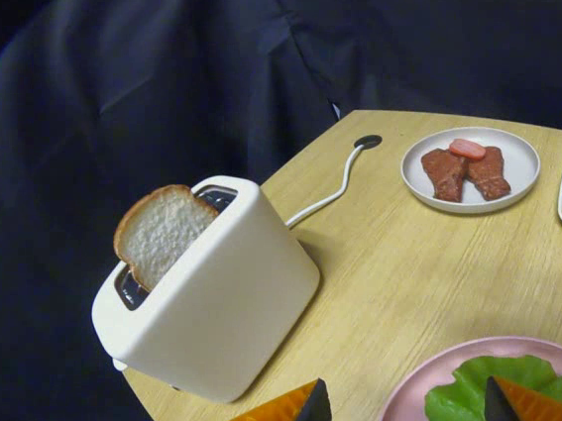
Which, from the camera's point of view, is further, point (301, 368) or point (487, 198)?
point (487, 198)

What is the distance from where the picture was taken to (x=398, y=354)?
26.8 centimetres

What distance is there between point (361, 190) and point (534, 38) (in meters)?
0.490

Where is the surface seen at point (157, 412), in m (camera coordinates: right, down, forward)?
(-0.206, 0.287, 0.342)

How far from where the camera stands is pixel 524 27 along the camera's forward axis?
1.315 feet

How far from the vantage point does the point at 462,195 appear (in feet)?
1.264

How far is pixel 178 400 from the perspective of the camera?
344 millimetres

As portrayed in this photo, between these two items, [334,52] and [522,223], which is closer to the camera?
[522,223]

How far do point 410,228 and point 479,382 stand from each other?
0.803 feet

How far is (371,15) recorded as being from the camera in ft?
2.300

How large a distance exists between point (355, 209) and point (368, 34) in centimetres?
65.5

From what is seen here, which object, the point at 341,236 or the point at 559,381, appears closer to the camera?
the point at 559,381

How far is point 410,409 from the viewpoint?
0.670ft

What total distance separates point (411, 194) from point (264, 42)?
0.746 meters

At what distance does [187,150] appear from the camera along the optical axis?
902mm

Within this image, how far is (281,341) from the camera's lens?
32.8 cm

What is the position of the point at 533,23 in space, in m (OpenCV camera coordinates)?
(0.400, -0.442, 0.378)
